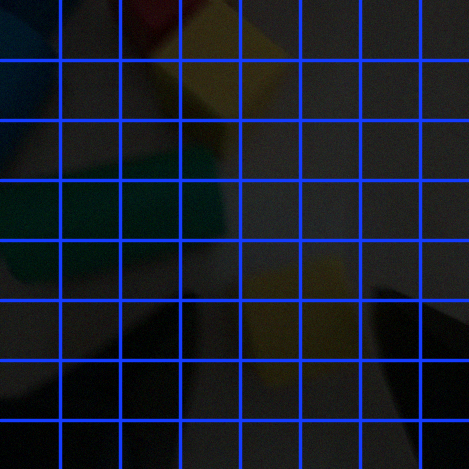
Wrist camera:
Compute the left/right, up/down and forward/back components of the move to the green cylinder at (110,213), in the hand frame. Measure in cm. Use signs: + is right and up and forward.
(-4.6, 2.2, 1.2)
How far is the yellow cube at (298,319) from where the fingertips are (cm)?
0.7
